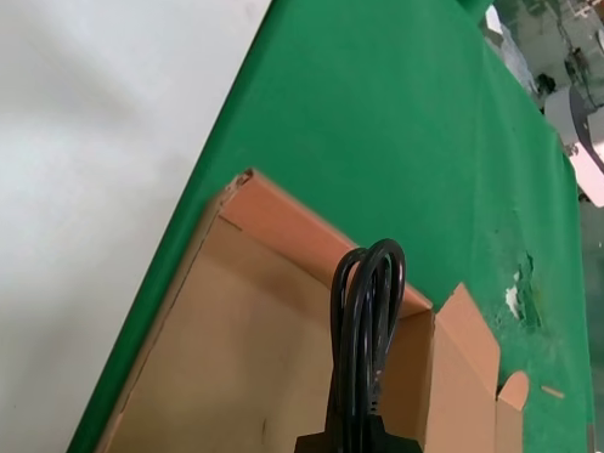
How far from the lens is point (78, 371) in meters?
0.23

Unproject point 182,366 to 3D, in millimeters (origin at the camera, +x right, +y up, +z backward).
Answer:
(-67, -79, -267)

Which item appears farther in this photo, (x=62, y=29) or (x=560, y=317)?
(x=560, y=317)

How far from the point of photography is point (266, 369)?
0.30m

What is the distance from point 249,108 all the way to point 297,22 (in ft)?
0.42

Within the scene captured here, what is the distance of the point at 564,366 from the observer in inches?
22.87

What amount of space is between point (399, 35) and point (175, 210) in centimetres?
39.5

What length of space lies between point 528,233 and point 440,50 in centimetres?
27.2

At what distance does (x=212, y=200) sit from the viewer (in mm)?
306

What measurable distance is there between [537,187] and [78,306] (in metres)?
0.66

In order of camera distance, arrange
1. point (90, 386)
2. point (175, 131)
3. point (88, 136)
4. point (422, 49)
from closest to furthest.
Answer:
point (90, 386), point (88, 136), point (175, 131), point (422, 49)

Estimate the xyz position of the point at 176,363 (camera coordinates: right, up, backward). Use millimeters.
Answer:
(-69, -77, -265)

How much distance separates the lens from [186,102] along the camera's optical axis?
1.085ft

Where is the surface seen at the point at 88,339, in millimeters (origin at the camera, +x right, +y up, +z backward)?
(-106, -57, -240)

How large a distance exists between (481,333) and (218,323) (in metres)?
0.26

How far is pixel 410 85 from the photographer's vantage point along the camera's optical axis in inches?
21.55

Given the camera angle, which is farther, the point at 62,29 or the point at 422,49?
the point at 422,49

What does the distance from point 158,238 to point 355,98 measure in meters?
0.26

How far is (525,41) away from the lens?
11.313 feet

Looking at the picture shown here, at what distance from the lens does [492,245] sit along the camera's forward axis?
0.56 meters

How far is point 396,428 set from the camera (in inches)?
12.50

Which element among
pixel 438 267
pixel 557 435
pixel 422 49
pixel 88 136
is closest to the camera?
pixel 88 136

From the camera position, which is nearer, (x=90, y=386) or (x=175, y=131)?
(x=90, y=386)
